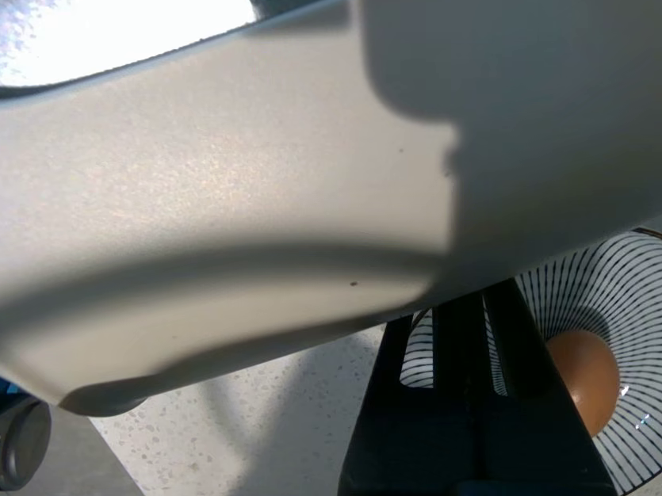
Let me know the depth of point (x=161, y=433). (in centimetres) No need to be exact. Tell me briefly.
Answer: Point (x=161, y=433) appears at a camera distance of 27 centimetres.
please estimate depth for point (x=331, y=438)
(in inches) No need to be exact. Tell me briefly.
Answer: Looking through the camera, point (x=331, y=438) is about 11 inches away.
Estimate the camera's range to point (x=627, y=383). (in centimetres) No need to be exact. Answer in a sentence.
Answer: The estimated depth of point (x=627, y=383) from the camera is 26 centimetres.
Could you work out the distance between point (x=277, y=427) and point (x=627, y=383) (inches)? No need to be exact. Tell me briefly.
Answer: From point (x=277, y=427) to point (x=627, y=383) it is 8 inches.
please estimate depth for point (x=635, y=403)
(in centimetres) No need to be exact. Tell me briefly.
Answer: The camera sees point (x=635, y=403) at a depth of 26 centimetres.
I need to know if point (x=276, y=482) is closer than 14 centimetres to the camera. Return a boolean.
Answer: False
